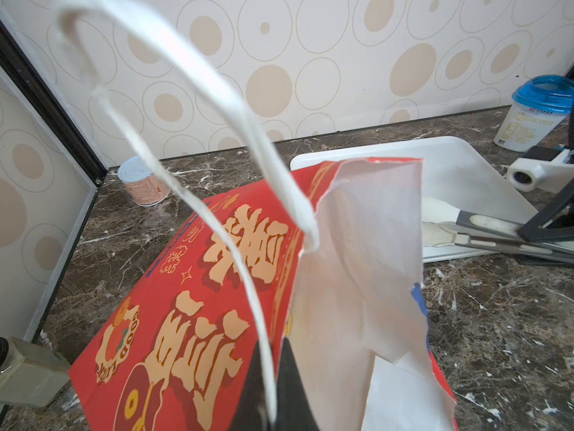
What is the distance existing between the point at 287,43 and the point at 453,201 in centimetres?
42.0

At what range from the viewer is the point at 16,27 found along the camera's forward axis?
1.203 feet

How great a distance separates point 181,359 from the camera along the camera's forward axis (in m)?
0.11

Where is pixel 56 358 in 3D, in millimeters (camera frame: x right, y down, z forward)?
(-284, 165, 277)

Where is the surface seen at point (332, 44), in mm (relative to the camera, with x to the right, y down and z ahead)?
(91, -326, 499)

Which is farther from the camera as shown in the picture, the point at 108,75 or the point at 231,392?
the point at 108,75

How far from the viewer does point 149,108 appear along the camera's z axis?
50.2 cm

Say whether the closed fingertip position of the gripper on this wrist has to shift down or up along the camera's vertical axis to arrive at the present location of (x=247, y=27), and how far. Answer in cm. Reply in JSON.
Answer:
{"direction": "up", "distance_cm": 37.9}

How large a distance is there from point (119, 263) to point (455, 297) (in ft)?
1.68

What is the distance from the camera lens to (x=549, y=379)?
0.29 meters

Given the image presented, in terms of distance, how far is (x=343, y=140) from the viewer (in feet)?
1.91

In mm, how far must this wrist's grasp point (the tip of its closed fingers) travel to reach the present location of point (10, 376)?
311

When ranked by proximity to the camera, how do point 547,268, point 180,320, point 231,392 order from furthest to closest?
point 547,268 > point 180,320 > point 231,392

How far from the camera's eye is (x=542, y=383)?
0.29 meters

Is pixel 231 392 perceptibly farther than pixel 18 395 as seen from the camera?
No

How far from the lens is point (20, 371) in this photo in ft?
0.74

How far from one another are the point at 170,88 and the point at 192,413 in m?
0.55

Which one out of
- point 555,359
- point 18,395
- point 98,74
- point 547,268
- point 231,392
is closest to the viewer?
point 231,392

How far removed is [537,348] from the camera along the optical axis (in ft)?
1.01

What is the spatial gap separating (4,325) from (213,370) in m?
0.46

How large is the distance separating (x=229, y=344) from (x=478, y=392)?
12.76 inches

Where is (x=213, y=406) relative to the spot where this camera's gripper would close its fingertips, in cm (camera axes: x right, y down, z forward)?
(-2.2, 2.0, 0.0)

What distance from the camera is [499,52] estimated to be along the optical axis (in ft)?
1.92

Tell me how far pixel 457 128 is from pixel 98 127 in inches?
32.38

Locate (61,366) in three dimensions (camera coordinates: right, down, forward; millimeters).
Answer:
(-273, 170, 272)

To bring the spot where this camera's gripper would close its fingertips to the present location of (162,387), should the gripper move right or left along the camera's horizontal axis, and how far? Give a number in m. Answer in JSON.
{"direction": "left", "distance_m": 0.052}
